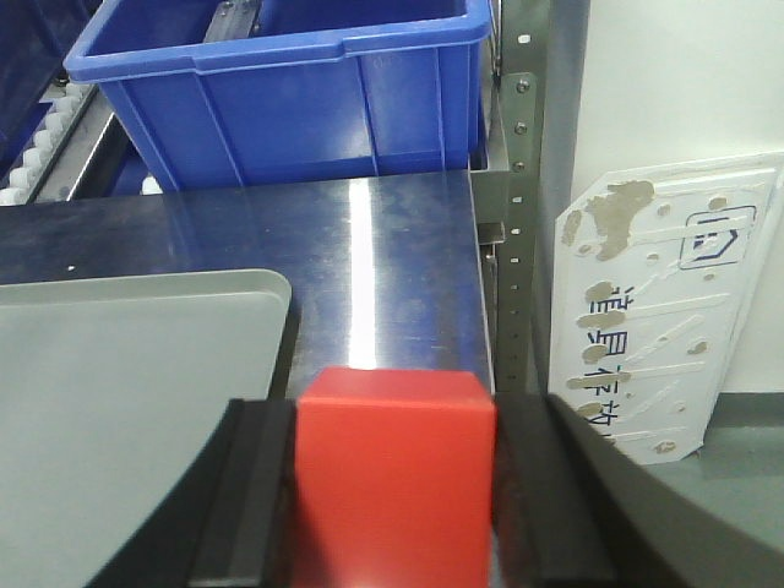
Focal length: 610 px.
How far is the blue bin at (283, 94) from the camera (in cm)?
51.4
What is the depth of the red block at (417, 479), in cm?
10.1
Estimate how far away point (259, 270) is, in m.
0.460
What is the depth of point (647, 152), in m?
0.785
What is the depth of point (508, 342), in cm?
92.3
